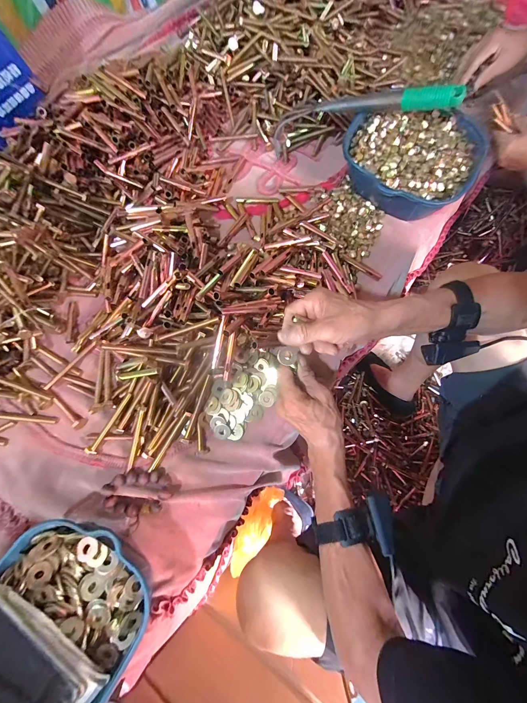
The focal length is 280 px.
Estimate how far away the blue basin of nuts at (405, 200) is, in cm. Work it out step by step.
Endpoints: (343, 150), (490, 150)
True size ≈ 27.1 cm
Apparent size = 490 − 343 = 147 px
Depth = focal length × true size ÷ apparent size = 280 × 27.1 ÷ 147 = 51.6 cm
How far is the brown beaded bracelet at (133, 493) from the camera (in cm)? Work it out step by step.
Endpoints: (102, 488), (170, 488)
True size ≈ 9.6 cm
Apparent size = 170 − 102 = 68 px
Depth = focal length × true size ÷ apparent size = 280 × 9.6 ÷ 68 = 39.5 cm
